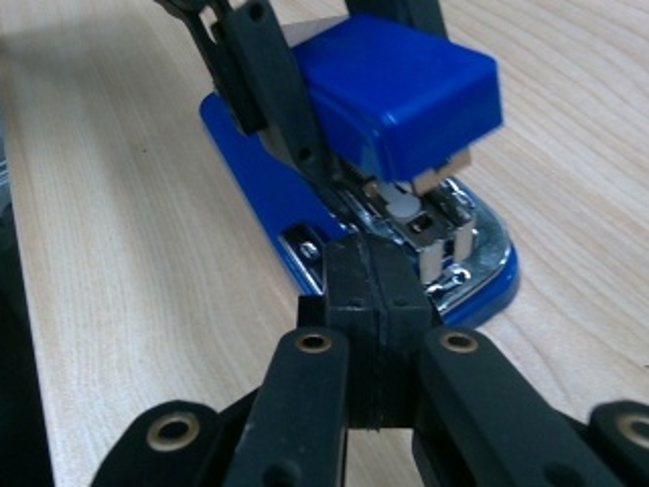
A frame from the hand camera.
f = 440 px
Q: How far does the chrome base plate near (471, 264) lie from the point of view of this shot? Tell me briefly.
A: The camera is 4.4 inches from the chrome base plate near (471, 264).
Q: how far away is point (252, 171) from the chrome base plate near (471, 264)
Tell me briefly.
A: About 3.1 inches.
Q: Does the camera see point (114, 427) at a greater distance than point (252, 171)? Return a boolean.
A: false
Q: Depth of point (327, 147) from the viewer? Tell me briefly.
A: About 3.5 inches from the camera.
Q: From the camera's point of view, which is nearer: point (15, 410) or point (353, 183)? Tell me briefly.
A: Point (353, 183), it seems.
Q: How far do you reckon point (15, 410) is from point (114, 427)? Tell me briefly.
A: My estimate is 3.0 inches.
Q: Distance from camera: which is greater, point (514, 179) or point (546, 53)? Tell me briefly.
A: Point (546, 53) is the more distant one.
